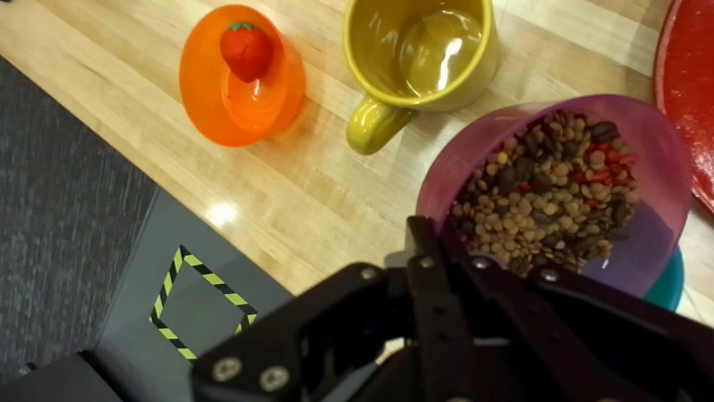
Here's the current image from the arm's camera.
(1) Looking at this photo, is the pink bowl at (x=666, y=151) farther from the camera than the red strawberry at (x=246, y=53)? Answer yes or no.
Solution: no
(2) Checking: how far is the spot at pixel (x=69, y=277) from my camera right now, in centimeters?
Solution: 227.1 cm
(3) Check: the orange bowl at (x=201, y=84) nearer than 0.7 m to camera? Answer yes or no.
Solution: yes
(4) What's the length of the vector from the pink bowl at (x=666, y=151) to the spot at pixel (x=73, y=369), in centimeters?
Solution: 269.7 cm
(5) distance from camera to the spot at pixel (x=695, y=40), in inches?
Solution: 9.9 in
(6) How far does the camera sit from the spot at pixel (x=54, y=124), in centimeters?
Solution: 215.8 cm
